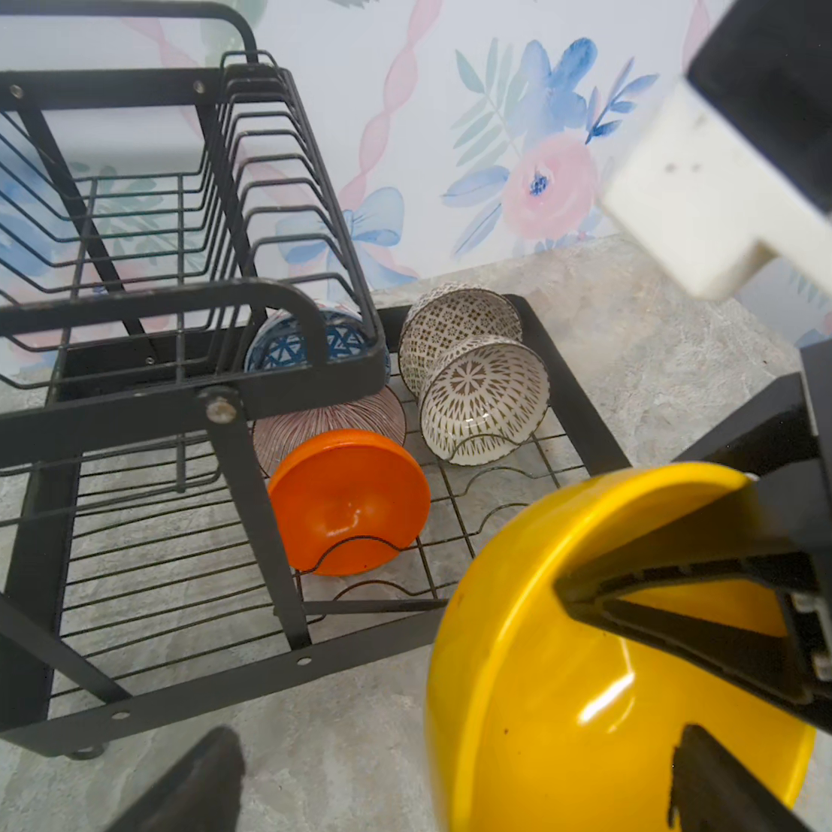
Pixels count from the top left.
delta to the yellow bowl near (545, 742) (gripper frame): 29 mm to the right, then 57 mm down, then 43 mm forward
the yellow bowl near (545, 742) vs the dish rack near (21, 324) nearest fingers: yellow bowl
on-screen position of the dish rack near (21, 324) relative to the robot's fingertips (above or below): above
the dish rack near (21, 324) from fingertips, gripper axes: 103 mm to the left, then 61 mm up, then 62 mm forward
